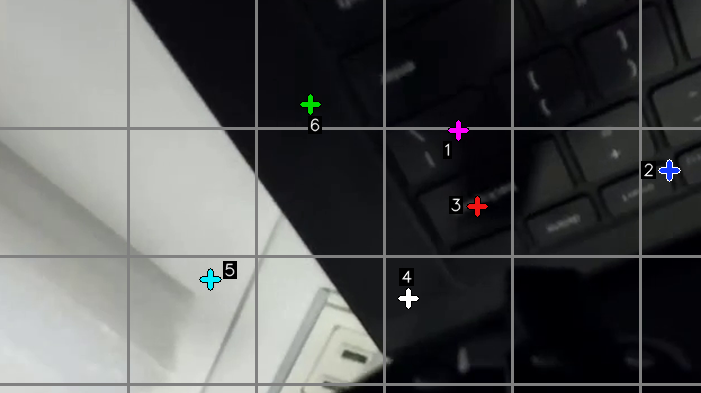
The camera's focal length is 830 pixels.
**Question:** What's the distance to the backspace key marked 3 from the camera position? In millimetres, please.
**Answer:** The distance from the camera to the backspace key marked 3 comes out to 186 mm.

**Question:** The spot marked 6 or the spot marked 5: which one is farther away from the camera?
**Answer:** Between the spot marked 6 and the spot marked 5, the object deeper in the scene is the spot marked 5.

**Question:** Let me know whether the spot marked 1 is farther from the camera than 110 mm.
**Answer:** Yes

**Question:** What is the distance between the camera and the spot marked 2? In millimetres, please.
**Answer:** The depth of the spot marked 2 is 183 mm.

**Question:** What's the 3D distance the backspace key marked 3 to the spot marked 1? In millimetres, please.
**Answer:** Taking depth into account, the backspace key marked 3 and the spot marked 1 are 20 mm apart.

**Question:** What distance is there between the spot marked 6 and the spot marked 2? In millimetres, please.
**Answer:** Between the spot marked 6 and the spot marked 2, the distance is 82 mm.

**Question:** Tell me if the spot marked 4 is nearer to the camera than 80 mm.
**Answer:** No

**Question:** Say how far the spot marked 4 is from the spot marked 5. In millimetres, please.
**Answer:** A string stretched from the spot marked 4 to the spot marked 5 would measure 50 mm.

